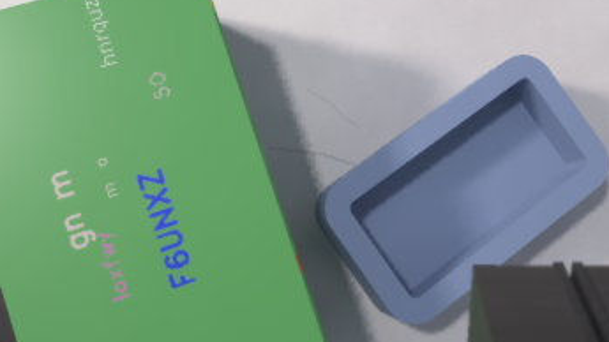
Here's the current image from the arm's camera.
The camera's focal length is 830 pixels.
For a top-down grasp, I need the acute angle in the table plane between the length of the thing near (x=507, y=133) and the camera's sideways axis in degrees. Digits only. 35
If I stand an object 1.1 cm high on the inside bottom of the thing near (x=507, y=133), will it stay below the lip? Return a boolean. true
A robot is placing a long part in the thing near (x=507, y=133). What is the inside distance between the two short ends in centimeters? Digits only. 7.3
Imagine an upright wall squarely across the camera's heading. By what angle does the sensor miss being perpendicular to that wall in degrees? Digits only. 8
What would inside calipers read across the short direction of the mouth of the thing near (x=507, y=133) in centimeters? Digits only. 3.5
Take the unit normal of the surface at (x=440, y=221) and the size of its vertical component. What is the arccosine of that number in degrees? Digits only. 0
